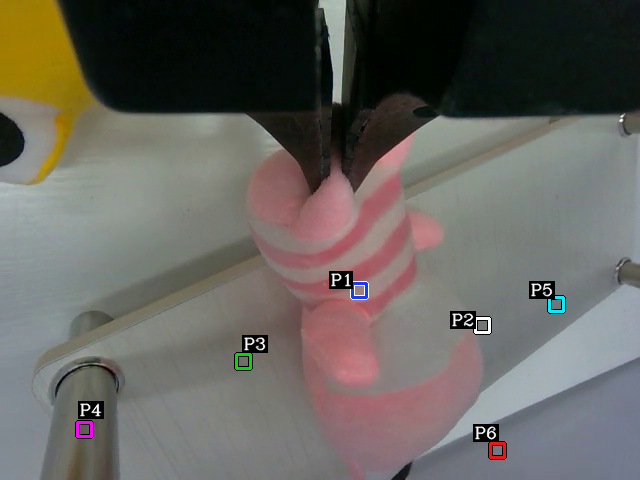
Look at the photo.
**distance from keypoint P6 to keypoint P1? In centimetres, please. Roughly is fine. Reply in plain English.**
Around 41 centimeters, point to point.

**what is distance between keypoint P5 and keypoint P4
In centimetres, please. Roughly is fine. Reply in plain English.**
Roughly 38 centimeters in a straight line.

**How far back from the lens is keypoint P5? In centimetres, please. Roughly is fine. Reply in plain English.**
Roughly 36 centimeters from the viewpoint.

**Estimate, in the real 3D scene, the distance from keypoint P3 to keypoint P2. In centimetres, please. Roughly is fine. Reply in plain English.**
Best guess: 20 centimeters.

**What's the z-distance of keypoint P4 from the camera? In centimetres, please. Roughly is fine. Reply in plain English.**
That's 15 centimeters.

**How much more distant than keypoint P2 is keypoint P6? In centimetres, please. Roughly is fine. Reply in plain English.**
Around 13 centimeters deeper.

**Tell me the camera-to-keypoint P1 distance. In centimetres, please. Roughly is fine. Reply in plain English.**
It's roughly 17 centimeters from the lens.

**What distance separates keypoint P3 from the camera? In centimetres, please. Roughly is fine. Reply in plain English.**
Around 23 centimeters.

